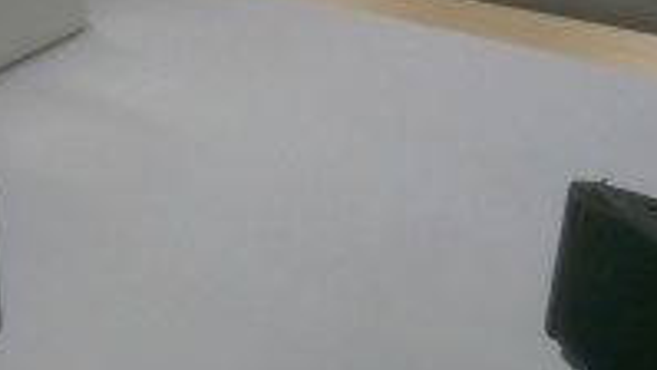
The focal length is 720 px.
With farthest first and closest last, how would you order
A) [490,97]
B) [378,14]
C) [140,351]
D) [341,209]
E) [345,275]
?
[378,14]
[490,97]
[341,209]
[345,275]
[140,351]

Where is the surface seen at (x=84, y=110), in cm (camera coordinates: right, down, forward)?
(-13.0, -4.0, 36.7)

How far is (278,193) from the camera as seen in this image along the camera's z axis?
31.2 cm

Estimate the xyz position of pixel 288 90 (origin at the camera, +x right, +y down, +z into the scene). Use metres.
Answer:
(-0.022, -0.050, 0.385)

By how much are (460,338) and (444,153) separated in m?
0.110

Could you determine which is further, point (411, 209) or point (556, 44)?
point (556, 44)

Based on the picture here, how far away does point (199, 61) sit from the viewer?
414mm

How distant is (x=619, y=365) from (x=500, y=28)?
0.411 metres

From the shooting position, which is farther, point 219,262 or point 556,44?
point 556,44

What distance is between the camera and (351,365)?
240 mm

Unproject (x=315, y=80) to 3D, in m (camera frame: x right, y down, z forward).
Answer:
(-0.008, -0.057, 0.394)

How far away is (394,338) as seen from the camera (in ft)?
0.820

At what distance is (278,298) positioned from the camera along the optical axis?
0.262 meters

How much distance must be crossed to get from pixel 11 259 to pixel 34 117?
11.4 cm

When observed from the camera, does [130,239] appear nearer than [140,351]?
No

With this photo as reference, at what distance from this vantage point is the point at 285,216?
30.0 cm

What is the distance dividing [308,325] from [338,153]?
106 millimetres

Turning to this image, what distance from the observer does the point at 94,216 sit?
0.297 meters

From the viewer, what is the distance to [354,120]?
36.0cm

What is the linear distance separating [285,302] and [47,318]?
0.087m

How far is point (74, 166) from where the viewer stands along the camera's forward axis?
12.87 inches

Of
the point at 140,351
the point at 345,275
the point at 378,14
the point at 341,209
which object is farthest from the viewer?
the point at 378,14
